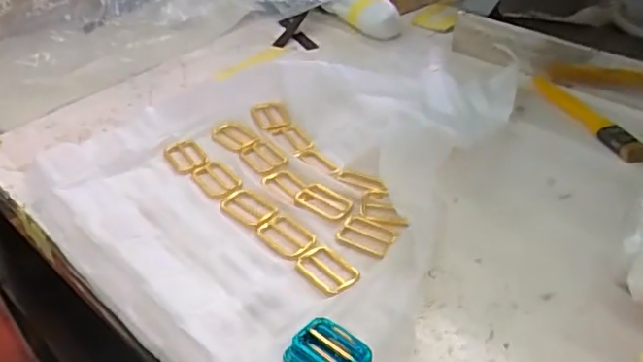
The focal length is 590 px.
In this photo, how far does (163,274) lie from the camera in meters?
0.422

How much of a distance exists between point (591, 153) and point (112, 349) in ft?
3.099

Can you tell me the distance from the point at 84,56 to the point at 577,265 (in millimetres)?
540

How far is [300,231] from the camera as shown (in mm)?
458

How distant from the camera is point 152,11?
71.1cm

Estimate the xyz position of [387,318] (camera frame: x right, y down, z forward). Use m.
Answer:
(0.043, 0.090, 0.385)

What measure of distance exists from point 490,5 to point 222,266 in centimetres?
41.5

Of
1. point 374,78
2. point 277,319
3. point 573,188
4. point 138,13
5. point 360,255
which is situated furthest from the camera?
point 138,13

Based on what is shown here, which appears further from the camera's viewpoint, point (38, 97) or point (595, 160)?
point (38, 97)

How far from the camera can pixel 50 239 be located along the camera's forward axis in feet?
1.558

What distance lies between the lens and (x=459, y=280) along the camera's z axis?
1.354 ft

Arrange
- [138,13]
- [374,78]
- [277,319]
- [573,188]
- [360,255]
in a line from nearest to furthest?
[277,319] < [360,255] < [573,188] < [374,78] < [138,13]

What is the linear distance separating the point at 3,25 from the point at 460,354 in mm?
652

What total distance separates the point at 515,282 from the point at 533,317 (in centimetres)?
3.1

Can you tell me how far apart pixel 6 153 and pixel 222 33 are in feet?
0.958

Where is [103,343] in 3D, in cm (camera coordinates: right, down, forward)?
(-41.7, 30.9, 112.7)

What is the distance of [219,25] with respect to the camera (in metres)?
0.737

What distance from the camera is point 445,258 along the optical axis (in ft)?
1.400

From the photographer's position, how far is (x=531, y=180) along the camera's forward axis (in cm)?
49.7

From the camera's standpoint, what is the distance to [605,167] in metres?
0.508

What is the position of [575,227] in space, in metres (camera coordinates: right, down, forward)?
(0.197, 0.036, 0.458)

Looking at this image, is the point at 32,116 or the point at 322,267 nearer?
the point at 322,267

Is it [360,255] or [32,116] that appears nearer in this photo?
[360,255]
